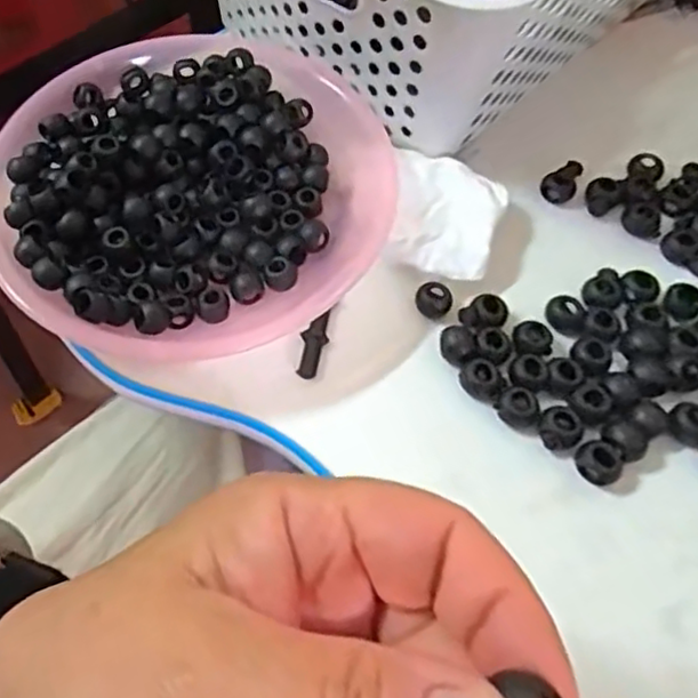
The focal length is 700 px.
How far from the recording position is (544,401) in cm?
31.1

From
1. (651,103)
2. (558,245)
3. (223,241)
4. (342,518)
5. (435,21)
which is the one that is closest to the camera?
(342,518)

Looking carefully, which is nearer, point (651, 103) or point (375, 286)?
point (375, 286)

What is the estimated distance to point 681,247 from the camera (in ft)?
1.15

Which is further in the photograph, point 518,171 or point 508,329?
point 518,171

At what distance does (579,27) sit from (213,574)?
331 millimetres

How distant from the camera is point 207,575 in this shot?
0.15m

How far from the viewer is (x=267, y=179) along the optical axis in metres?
0.34

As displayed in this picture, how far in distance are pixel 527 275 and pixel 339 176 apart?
96 millimetres

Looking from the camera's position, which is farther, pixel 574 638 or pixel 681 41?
pixel 681 41

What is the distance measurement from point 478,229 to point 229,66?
151 millimetres

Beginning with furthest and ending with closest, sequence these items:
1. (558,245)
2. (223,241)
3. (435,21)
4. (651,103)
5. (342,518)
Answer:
(651,103) > (558,245) > (223,241) > (435,21) > (342,518)

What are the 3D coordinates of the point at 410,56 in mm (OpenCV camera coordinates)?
(27, -131, 305)

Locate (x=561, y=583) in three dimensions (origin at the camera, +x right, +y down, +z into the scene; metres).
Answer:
(0.068, 0.076, 0.289)

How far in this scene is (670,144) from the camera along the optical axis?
1.296 feet

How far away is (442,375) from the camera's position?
1.037ft

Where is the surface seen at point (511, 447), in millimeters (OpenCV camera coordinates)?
(58, 33, 306)

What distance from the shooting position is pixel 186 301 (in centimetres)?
30.4

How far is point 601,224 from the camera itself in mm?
360

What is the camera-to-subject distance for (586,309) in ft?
1.09

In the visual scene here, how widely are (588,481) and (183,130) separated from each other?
225mm

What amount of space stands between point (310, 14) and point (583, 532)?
0.807 ft

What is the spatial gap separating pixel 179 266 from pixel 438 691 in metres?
0.21
